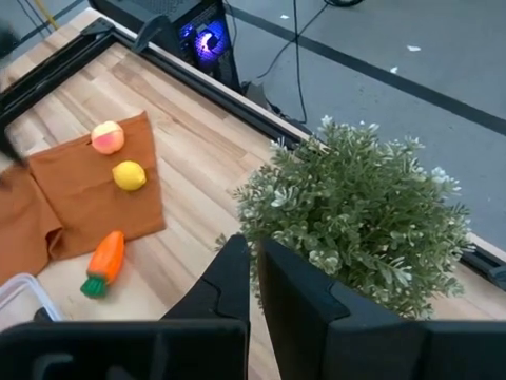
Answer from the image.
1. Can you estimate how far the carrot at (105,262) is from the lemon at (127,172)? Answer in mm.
134 millimetres
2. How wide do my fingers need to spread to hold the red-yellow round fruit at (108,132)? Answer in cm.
5 centimetres
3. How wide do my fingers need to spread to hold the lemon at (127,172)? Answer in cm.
4 centimetres
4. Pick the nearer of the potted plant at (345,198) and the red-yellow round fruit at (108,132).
the potted plant
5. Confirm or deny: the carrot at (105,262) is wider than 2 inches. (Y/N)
N
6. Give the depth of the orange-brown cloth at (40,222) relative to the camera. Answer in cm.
49 centimetres
